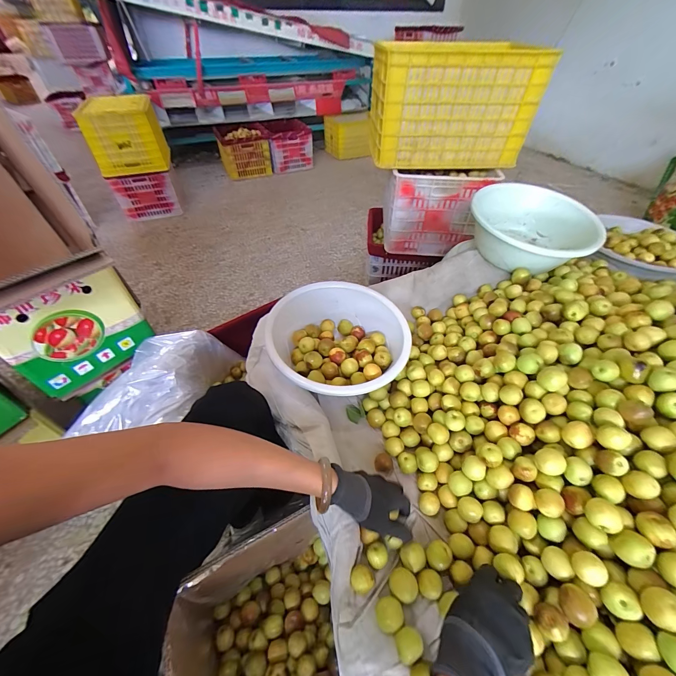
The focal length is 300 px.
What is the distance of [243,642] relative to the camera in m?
0.511

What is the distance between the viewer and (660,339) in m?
0.466

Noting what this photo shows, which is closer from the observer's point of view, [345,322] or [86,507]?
[86,507]

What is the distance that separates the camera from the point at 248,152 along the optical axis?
7.346 ft

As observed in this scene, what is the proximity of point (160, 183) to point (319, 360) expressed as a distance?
1834 millimetres

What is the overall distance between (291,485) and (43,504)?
0.229 m

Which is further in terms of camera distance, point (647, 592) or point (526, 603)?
point (526, 603)

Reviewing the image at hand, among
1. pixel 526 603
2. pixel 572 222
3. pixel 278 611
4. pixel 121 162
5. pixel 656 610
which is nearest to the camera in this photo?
pixel 656 610

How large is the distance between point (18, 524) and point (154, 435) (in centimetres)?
11.8

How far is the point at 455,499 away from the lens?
0.461 metres

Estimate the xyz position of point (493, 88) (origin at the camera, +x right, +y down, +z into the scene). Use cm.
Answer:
(44.5, -71.6, 85.1)

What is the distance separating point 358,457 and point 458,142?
38.78 inches

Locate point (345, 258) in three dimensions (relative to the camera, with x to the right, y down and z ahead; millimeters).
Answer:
(43, -446, 1660)

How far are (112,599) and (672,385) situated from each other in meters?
0.792

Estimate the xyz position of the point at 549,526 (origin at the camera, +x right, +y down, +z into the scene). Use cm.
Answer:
(28.0, 24.9, 39.4)

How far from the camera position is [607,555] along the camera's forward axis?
0.368m

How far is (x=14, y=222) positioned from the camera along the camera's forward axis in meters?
0.839

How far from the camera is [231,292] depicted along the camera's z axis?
142.5 centimetres

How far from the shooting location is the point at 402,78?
825mm

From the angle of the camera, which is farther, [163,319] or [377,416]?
[163,319]

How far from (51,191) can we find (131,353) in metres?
0.491

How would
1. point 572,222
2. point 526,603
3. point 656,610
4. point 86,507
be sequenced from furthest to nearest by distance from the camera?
point 572,222 > point 526,603 > point 656,610 > point 86,507

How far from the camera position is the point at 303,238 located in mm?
1782
